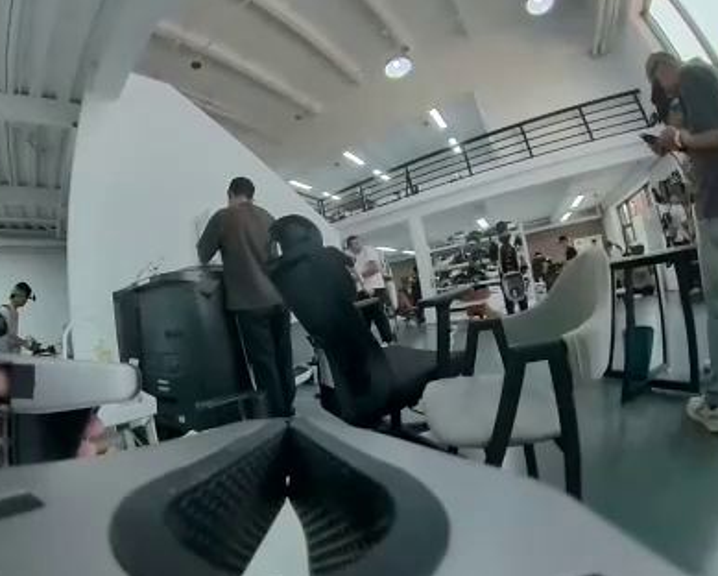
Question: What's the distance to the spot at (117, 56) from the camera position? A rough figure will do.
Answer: 0.9 meters

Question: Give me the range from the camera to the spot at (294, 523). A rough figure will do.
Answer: 0.3 meters

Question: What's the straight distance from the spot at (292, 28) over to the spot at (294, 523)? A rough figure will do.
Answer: 6.2 meters

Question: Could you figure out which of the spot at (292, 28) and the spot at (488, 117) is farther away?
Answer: the spot at (488, 117)

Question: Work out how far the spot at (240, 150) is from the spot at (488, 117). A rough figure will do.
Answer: 4.8 meters

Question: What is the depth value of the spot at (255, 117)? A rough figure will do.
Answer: 5.8 meters

